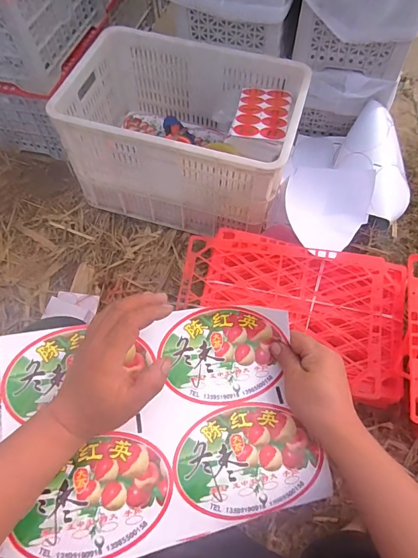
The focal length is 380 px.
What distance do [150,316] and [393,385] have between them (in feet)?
1.78

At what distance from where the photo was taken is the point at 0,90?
992 millimetres

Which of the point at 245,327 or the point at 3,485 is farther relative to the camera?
the point at 245,327

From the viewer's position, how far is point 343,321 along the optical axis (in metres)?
0.75

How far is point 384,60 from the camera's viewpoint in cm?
90.7

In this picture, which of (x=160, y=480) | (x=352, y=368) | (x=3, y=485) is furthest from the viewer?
(x=352, y=368)

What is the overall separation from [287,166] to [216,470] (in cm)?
86.2

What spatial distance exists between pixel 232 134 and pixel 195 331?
0.54m

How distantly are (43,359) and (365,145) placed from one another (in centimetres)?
92.0

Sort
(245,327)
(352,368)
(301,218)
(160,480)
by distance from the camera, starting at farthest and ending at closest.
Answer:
1. (301,218)
2. (352,368)
3. (245,327)
4. (160,480)

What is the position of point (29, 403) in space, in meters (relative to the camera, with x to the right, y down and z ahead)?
(-0.195, 0.135, 0.410)

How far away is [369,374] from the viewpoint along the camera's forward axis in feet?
2.29

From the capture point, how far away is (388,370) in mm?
704

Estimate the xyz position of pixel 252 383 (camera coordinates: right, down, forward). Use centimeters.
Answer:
(5.3, 12.8, 46.2)

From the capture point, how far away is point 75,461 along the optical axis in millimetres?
402

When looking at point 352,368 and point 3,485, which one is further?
point 352,368

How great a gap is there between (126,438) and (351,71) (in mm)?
986

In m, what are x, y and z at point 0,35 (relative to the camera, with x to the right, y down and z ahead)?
(-0.481, -0.560, 0.868)

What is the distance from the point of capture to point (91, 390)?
35.4 cm

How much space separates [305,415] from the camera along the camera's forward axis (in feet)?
1.38

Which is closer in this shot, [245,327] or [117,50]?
[245,327]

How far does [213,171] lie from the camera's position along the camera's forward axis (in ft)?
2.62

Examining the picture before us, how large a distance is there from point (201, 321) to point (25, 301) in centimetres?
68.6
